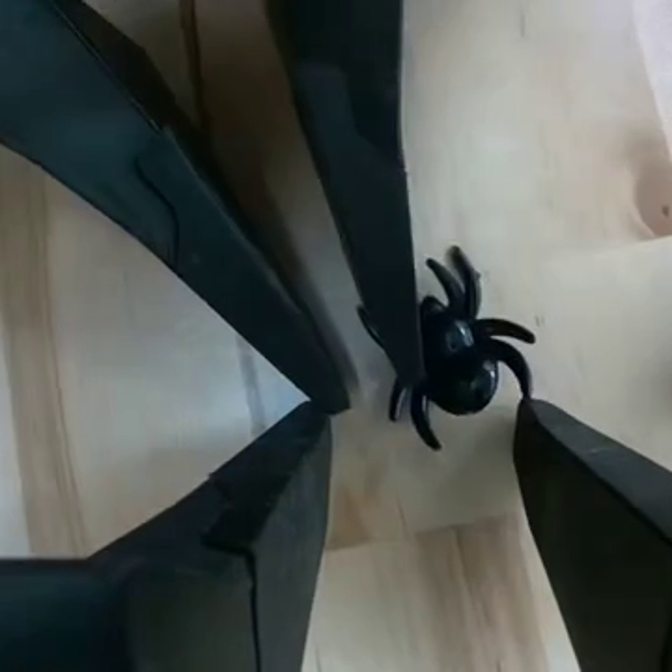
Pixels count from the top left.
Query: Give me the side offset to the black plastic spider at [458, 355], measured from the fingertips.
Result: right by 4 mm
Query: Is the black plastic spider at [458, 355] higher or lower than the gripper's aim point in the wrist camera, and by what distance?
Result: up by 14 mm
